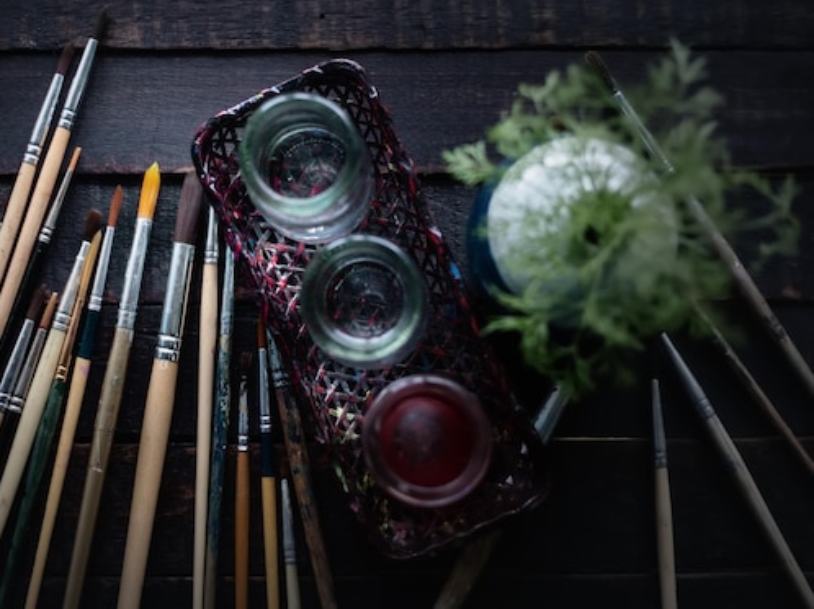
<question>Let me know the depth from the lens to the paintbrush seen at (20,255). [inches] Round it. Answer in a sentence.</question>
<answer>The distance from the camera to the paintbrush seen at (20,255) is 24 in.</answer>
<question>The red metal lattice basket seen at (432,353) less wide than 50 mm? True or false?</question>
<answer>False</answer>
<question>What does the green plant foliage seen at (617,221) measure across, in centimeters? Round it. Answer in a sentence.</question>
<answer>The span of the green plant foliage seen at (617,221) from edge to edge is 13 cm.</answer>
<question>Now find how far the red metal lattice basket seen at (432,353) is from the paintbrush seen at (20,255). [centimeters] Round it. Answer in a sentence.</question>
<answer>Between the paintbrush seen at (20,255) and the red metal lattice basket seen at (432,353), the distance is 17 cm.</answer>
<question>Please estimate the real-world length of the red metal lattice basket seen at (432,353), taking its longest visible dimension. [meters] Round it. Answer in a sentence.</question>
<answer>Tip to tip, the red metal lattice basket seen at (432,353) measures about 0.19 m.</answer>
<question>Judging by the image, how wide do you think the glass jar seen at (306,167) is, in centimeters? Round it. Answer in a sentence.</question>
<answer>A gripper closing on the glass jar seen at (306,167) needs an opening of about 6 cm.</answer>
